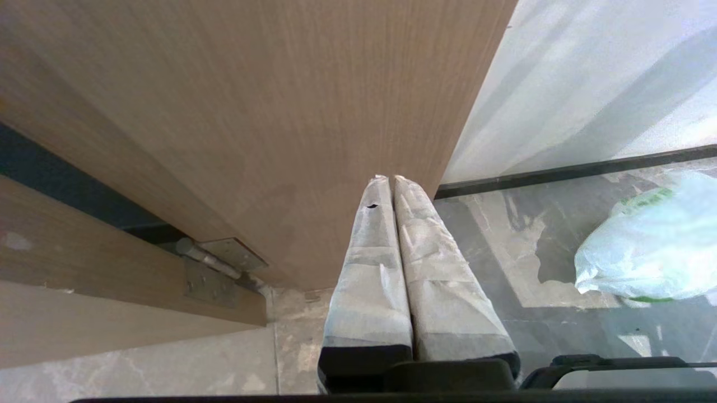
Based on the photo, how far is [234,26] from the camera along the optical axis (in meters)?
0.131

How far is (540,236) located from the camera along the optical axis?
2.395ft

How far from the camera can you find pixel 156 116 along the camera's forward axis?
17.4 centimetres

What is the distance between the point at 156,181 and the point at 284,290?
0.475m

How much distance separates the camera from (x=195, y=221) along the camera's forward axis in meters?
0.320

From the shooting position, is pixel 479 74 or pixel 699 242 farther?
pixel 699 242

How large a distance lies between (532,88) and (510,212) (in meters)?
0.339

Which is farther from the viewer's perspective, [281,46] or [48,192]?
[48,192]

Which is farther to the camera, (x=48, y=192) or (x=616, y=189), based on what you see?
(x=616, y=189)

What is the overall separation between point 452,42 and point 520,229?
661 mm

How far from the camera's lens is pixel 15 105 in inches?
6.49

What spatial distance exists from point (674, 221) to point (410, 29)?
619 millimetres

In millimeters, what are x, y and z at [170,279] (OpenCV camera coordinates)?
(-186, 72, 355)

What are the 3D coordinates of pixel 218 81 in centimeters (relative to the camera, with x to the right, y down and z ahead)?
(-6.1, -5.3, 15.6)

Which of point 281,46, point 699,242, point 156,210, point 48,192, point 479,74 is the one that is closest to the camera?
point 281,46

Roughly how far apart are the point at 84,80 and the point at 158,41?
4.3 cm

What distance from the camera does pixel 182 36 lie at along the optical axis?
0.431ft

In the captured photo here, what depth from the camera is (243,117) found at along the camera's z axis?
0.182m

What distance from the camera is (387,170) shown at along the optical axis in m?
0.261

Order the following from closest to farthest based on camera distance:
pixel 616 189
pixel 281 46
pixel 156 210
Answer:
pixel 281 46 → pixel 156 210 → pixel 616 189

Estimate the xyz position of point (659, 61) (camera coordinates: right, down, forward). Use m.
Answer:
(0.372, -0.179, 0.450)

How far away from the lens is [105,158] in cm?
20.8

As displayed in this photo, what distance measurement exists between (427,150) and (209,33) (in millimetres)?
149
